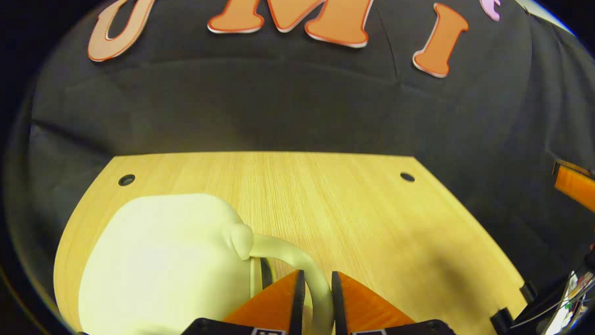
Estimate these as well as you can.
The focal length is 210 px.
**Question:** From where this photo was taken, how far away is the spot at (211,162)?
**Answer:** The camera is 23.7 in from the spot at (211,162).

**Question:** Can you see a wooden table? (Y/N)
**Answer:** Y

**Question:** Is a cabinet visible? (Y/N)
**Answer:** N

**Question:** Is it the spot at (244,145) or the spot at (259,84) that's farther from the camera?
**Answer:** I think the spot at (244,145).

